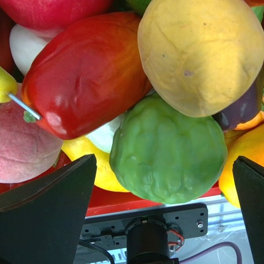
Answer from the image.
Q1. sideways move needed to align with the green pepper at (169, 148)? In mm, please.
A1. right: 4

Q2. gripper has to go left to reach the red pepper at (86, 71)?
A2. Yep

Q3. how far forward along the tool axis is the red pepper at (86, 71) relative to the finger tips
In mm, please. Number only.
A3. 20

